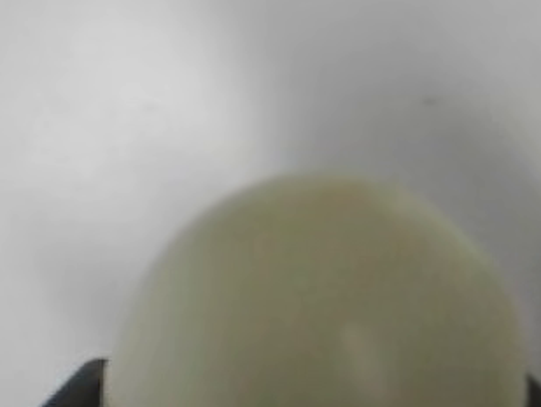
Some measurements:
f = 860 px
Looking at this photo, is point <471, 18> or point <135, 378> farther from where the picture was taken?
(A) point <471, 18> (B) point <135, 378>
=> A
Is the separation between point <91, 221> and the camera under 45 centimetres?
(A) No (B) Yes
=> B
What's the distance from my viewpoint to point <400, 135>?
(A) 12.5 centimetres (B) 7.2 centimetres (C) 4.1 centimetres (D) 21.8 centimetres
=> D
